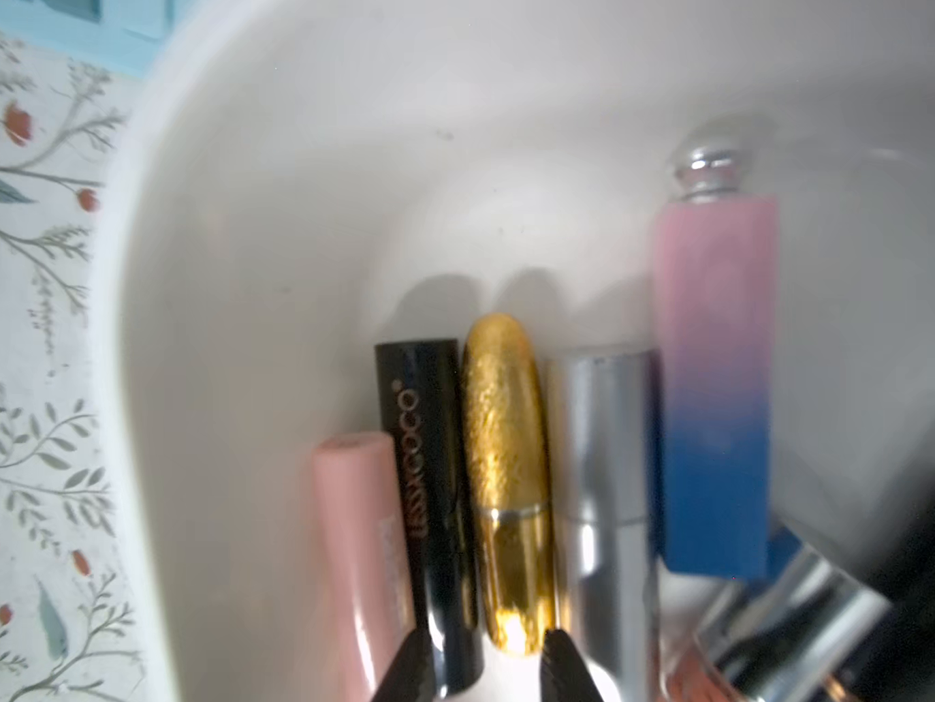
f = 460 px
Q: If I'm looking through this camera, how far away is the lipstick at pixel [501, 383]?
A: That's 0.099 m.
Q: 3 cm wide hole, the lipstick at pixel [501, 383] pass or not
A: yep
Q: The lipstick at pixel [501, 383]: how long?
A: Approximately 0.072 m.
